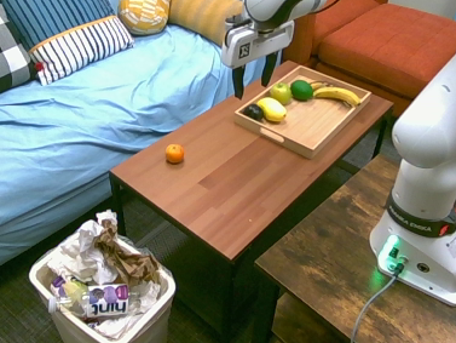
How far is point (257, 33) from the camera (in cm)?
102.8
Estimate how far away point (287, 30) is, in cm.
109.9
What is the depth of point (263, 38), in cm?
105.5
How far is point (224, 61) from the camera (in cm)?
102.7
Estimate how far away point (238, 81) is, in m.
1.085
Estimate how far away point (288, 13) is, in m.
0.861
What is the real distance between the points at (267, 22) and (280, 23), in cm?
2.2
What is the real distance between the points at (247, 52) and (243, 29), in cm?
5.2
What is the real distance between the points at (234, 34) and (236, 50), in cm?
3.3
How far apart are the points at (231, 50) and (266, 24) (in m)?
0.138
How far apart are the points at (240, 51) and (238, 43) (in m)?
0.023
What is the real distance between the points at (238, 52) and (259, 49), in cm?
6.6
